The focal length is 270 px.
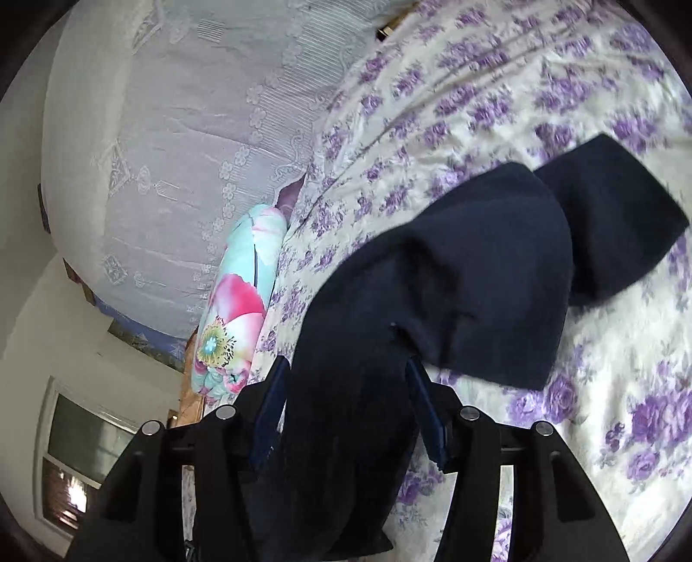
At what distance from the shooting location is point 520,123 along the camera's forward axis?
16.0 cm

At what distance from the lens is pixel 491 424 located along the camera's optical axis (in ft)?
0.218

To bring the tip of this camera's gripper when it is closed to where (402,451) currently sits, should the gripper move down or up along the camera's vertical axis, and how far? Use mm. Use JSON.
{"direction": "down", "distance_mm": 59}

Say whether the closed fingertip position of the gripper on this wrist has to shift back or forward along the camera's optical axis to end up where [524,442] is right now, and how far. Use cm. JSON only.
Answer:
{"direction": "back", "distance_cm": 6.8}

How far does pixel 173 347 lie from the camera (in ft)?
4.416

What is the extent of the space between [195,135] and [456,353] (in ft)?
2.184

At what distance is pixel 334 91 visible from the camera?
387 millimetres

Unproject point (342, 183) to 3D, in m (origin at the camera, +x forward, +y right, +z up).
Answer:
(0.413, -0.010, 0.184)

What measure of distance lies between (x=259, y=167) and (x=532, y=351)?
0.637 m

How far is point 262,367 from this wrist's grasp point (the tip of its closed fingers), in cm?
34.2

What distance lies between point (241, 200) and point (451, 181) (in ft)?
1.870

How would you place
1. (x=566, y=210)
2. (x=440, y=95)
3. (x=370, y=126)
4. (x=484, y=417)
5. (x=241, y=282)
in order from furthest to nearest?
(x=241, y=282) > (x=370, y=126) > (x=440, y=95) > (x=566, y=210) > (x=484, y=417)

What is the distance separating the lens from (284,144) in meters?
0.505

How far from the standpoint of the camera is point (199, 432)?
0.195ft

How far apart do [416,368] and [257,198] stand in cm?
64.9

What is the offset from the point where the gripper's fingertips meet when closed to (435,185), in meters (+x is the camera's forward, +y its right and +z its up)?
(0.113, 0.086, 0.146)

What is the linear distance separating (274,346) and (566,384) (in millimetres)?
410

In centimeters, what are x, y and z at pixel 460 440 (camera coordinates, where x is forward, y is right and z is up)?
(6.7, 3.4, -4.4)

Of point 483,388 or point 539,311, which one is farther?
point 483,388

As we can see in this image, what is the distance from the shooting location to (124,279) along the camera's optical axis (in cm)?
78.6

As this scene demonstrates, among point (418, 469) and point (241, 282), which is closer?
point (418, 469)

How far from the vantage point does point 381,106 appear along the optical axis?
12.42 inches

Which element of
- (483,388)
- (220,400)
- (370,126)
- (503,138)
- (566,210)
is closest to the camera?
(566,210)

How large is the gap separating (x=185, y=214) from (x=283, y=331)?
19.81 inches

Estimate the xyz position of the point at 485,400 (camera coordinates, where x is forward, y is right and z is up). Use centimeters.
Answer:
(12.2, 7.4, -5.7)

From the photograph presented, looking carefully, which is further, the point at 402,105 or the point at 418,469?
the point at 402,105

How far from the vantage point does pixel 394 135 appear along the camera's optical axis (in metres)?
0.316
